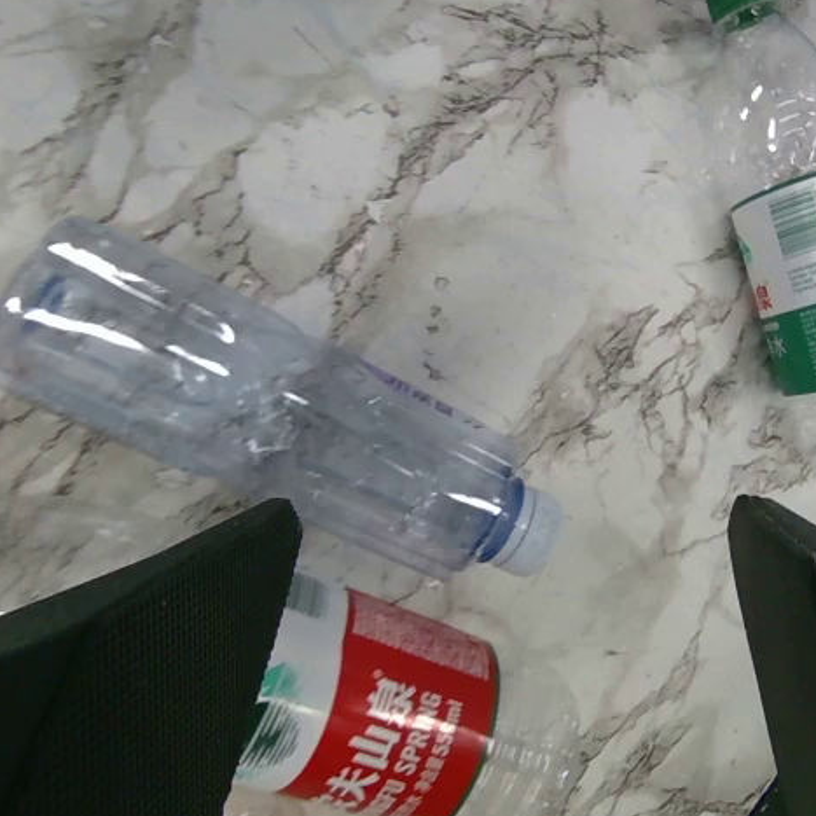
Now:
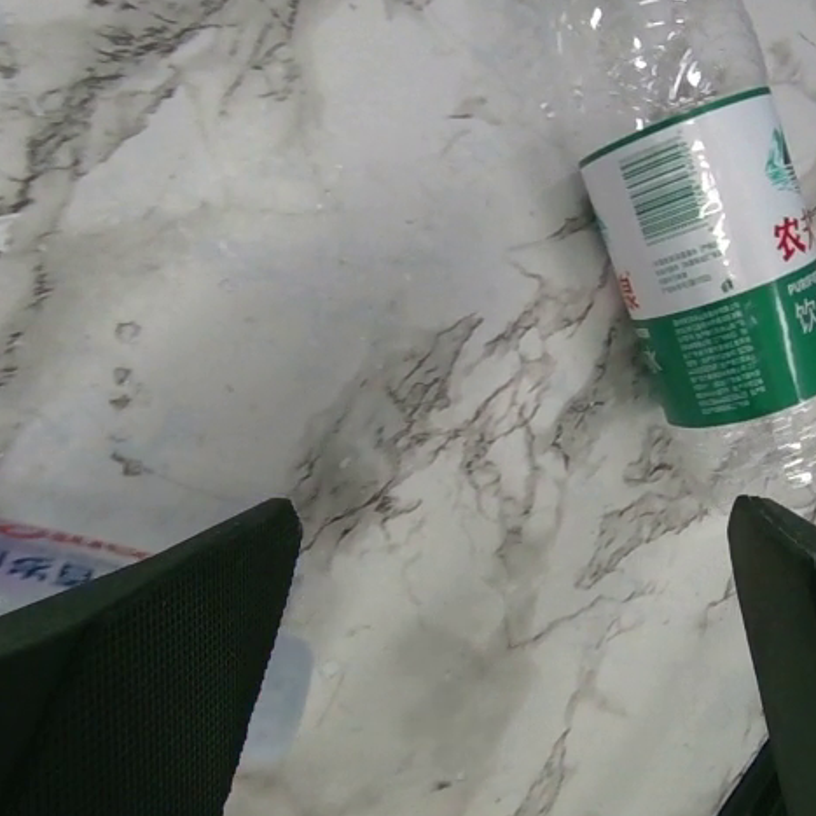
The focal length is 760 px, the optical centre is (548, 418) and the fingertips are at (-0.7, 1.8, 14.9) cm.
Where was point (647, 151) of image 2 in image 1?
[788, 195]
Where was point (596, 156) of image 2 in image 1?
[745, 202]
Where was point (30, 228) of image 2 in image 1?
[394, 209]
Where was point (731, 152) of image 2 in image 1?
out of view
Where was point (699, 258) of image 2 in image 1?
out of view
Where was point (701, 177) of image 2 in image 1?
out of view
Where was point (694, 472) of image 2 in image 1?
[797, 445]
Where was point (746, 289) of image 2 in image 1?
out of view
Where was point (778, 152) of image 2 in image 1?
out of view
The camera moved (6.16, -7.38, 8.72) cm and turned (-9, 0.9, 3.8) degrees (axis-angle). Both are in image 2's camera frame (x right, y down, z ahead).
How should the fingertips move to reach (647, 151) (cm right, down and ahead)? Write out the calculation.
In image 1: (788, 195)
Lens distortion: small
With the camera's turn undone = (788, 195) rotated by (9, -0.9, -3.8) degrees = (769, 43)
Shift in x = 769 - 647 = 122 px
Pixels from centre = 769 - 548 = 221 px
Depth = (focal length × move right - pixels from centre × move ahead) / shift = (760 × 6.16 - 221 × 8.72) / 122 = (4681.6 - 1927.12) / 122 = 2754.48 / 122 = 22.6 cm
Right of the camera = (x - centre x) × depth / focal length = (647 - 548) × 22.6 / 760 = 2.9 cm
Down from the camera = (y - centre y) × depth / focal length = (151 - 418) × 22.6 / 760 = -7.9 cm
Offset = (right, down, depth) - fingertips = (2.9, -7.9, 22.6) - (-0.7, 1.8, 14.9) = (3.6, -9.7, 7.7) cm
Between the fingers? no
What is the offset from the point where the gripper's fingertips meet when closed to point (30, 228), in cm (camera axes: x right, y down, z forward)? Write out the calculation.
In image 1: (394, 209)
Lens distortion: small
With the camera's turn undone = (394, 209) rotated by (9, -0.9, -3.8) degrees = (354, 85)
Shift in x = 354 - 30 = 324 px
Pixels from centre = 354 - 548 = -194 px
Depth = (focal length × move right - pixels from centre × move ahead) / shift = (760 × 6.16 - (-194) × 8.72) / 324 = (4681.6 - (-1691.68)) / 324 = 6373.28 / 324 = 19.7 cm
Right of the camera ≈ -13.6 cm
Down from the camera ≈ -5.0 cm
Offset = (right, down, depth) - fingertips = (-13.6, -5.0, 19.7) - (-0.7, 1.8, 14.9) = (-12.9, -6.8, 4.8) cm
Between the fingers? no
